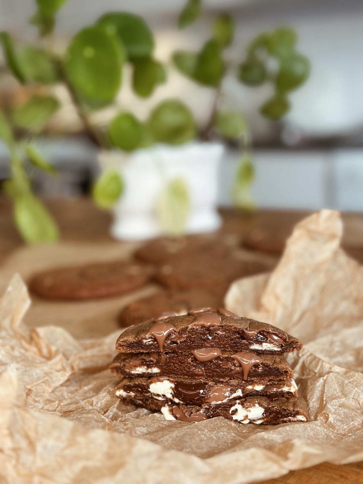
<question>What is the distance between the camera and the white chocolate chunk at (246, 413)? Tell me briefly.</question>
<answer>Estimated at 0.42 m.</answer>
<question>What's the distance between the white chocolate chunk at (246, 413) and the round cookie at (90, 280)? Tell me briefly.</question>
<answer>Best guess: 0.23 m.</answer>
<question>The stack of chocolate cookies further away than the round cookie at (90, 280)? Return a boolean.</question>
<answer>false</answer>
<question>From the camera, how far is the chocolate cookie at (231, 409)? Answer in a sentence.</question>
<answer>The camera is 0.42 m from the chocolate cookie at (231, 409).</answer>
